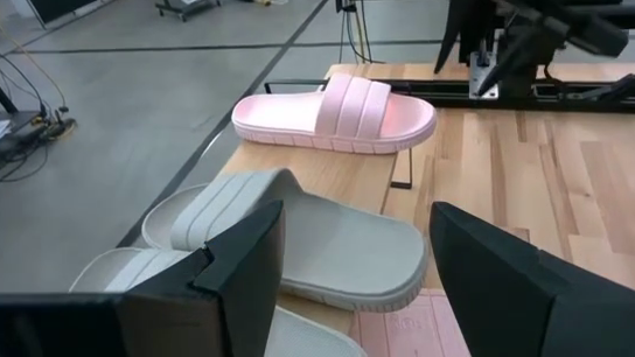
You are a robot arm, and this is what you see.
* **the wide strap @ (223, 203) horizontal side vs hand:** left
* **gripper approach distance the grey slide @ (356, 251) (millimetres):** 156
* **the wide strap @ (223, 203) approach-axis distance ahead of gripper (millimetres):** 187
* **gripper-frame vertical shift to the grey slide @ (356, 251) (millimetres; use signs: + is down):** 121
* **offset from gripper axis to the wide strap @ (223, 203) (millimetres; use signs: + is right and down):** -96, 95
